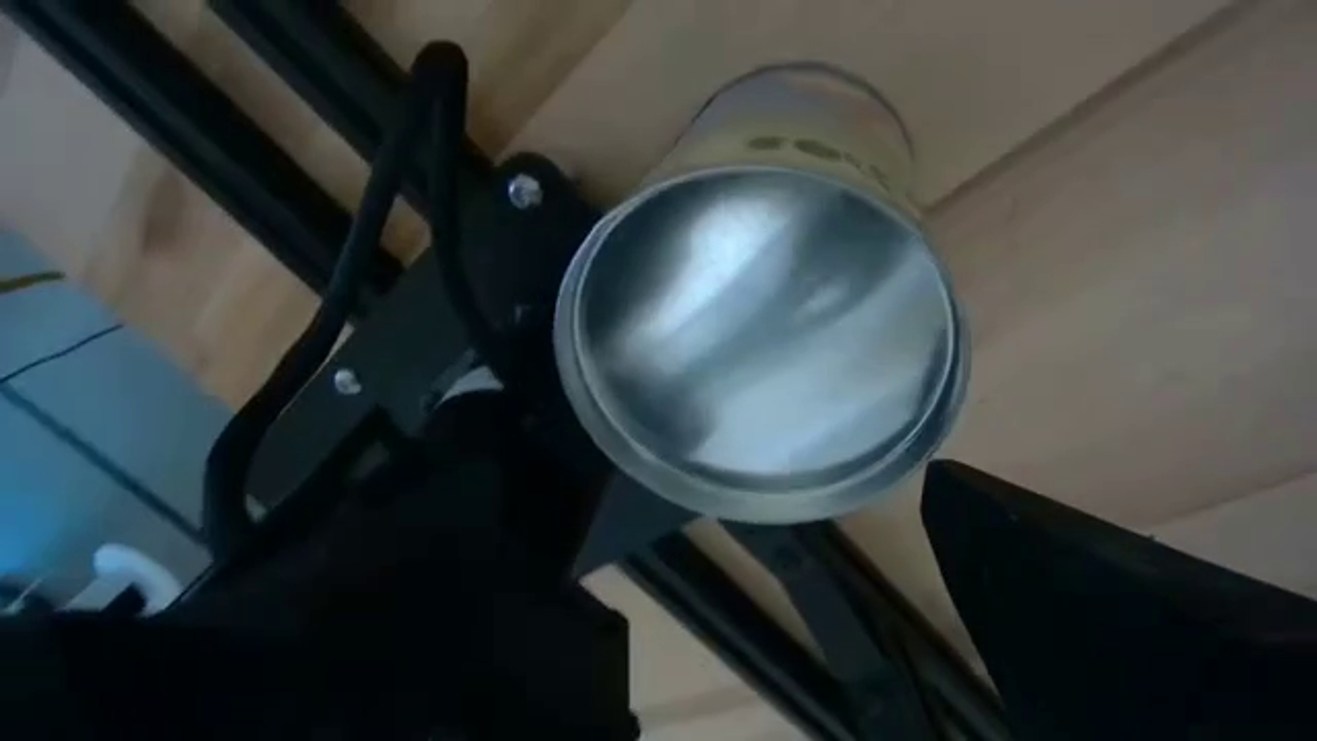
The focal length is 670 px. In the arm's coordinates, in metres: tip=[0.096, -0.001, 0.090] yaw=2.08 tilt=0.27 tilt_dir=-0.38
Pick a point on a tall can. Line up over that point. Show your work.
Tall can: at (762, 336)
Going straight down, the gripper lands at: (736, 435)
Error right in the image ~ 0.004 m
Error up in the image ~ 0.021 m
Image right, in the arm's axes = (cos(yaw), sin(yaw)) = (cos(2.08), sin(2.08)) = (-0.487, 0.873)
Image up, in the arm's axes = (-sin(yaw), cos(yaw)) = (-0.873, -0.487)
Move = error right * image right + error up * image up = 0.004 * (-0.487, 0.873) + 0.021 * (-0.873, -0.487) = (-0.020, -0.007) m
New position = tip + move = (0.096, -0.001) + (-0.020, -0.007) = (0.076, -0.008) m
Distance to move = sqrt((-0.020)**2 + (-0.007)**2) = 0.021 m
Already lined up (within 0.02 m)? 0.021 >= 0.02, so no
